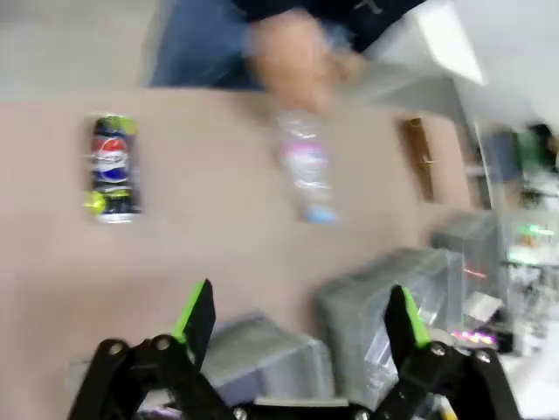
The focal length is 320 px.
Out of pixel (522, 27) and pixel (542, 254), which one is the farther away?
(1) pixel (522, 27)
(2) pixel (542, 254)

1

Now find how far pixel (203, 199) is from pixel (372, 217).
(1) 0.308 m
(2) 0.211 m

1

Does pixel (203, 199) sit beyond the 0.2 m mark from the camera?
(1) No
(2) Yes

2

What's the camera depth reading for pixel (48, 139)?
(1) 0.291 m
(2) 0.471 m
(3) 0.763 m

1

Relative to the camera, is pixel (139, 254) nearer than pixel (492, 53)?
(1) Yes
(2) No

1

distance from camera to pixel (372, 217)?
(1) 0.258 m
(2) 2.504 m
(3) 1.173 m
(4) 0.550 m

4

